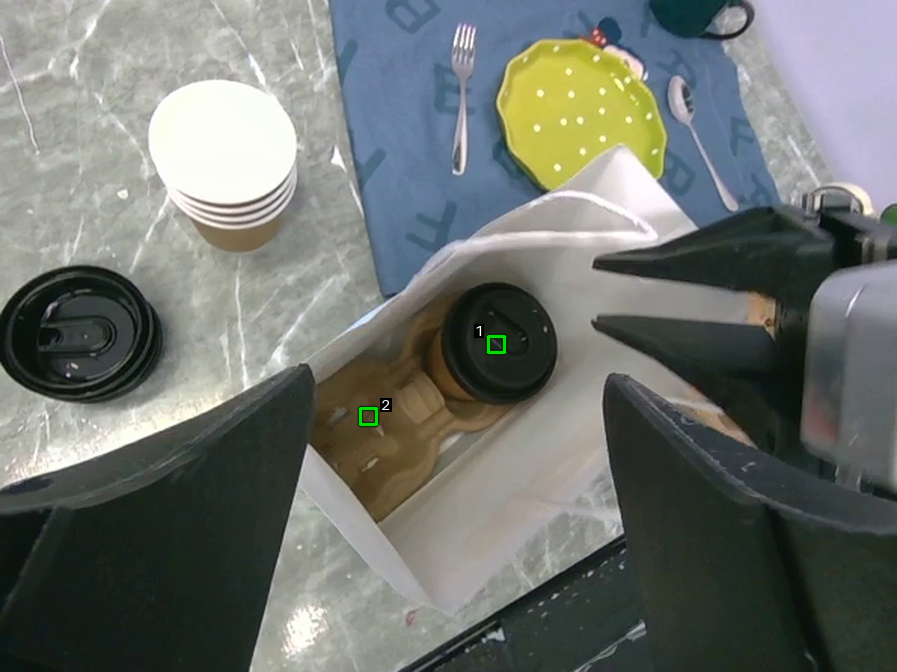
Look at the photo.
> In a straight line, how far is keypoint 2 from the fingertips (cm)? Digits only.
33.6
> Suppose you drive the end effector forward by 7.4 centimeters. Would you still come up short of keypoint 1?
yes
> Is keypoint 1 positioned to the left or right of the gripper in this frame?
right
